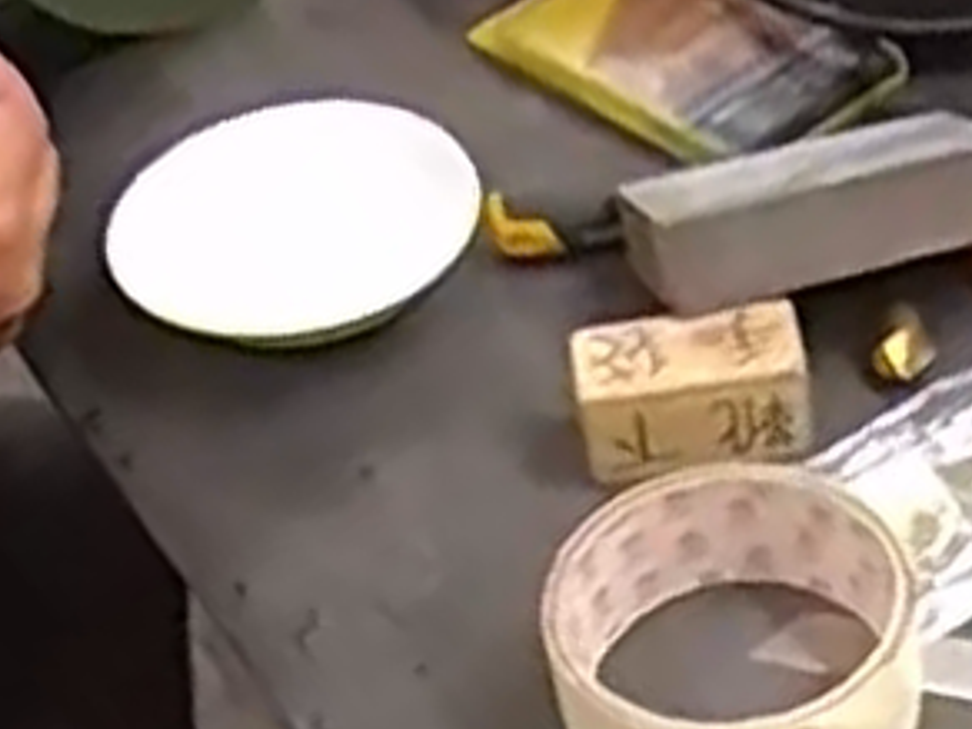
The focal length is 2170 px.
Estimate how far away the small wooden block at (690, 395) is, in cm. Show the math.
Edge pixels: (575, 412), (810, 376)
Physical span: about 6.2 cm
Span in the image = sqrt((810 - 575)^2 + (412 - 376)^2) = 238 px
Distance from the camera = focal length * physical span / span in the image = 2170 * 6.2 / 238 = 56.5 cm
